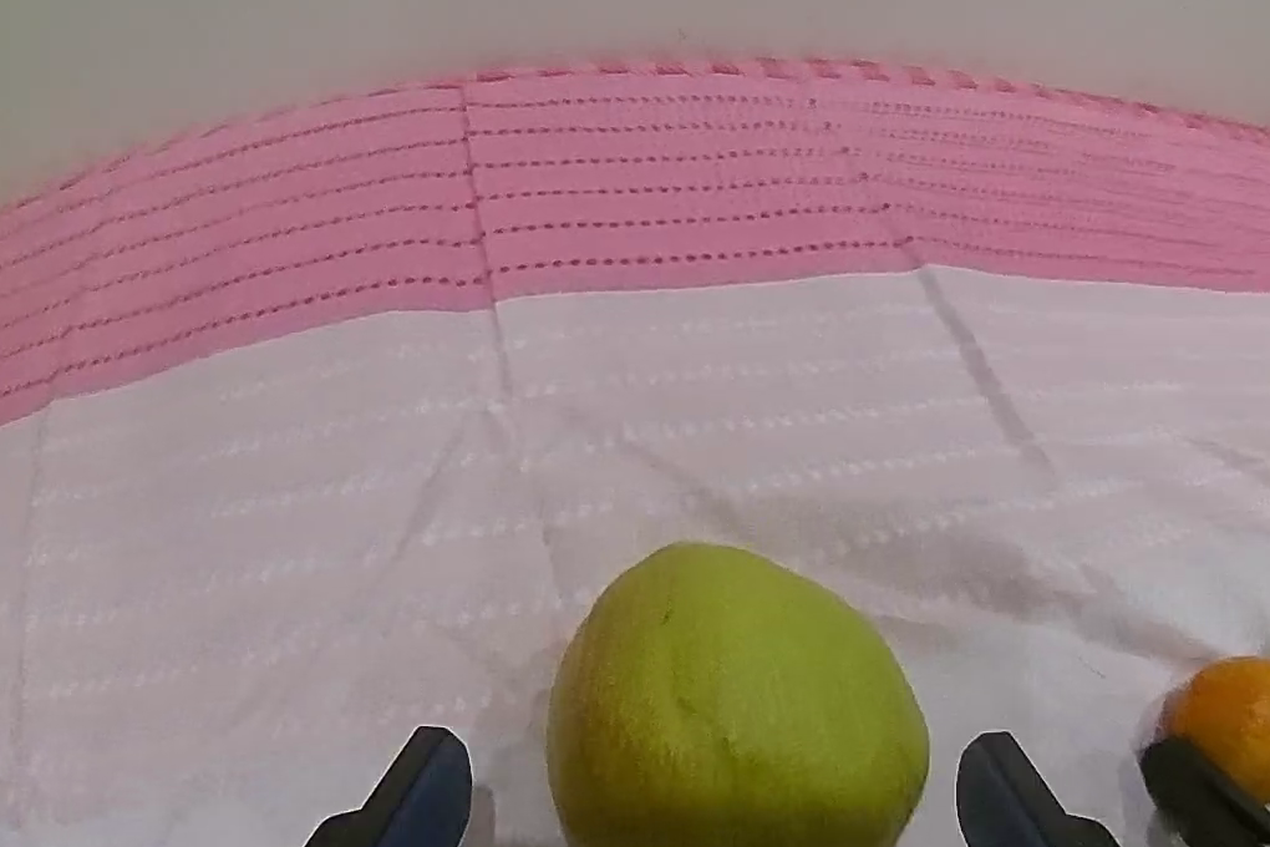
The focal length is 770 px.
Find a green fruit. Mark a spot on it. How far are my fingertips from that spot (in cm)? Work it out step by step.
Where the fingertips would meet: at (707, 731), depth ~ 13.1 cm
Green fruit: at (738, 738), depth ~ 10.2 cm
Forward = object depth - fingertip depth = 10.2 - 13.1 = -2.9 cm
Right of the fingertips ~ 0.4 cm
Down from the fingertips ~ -0.7 cm
Straight-line distance = sqrt(forward**2 + right**2 + down**2) = sqrt((-2.9)**2 + 0.4**2 + (-0.7)**2) = 3.0 cm
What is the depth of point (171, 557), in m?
0.16
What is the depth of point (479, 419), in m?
0.20
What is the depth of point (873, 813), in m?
0.11
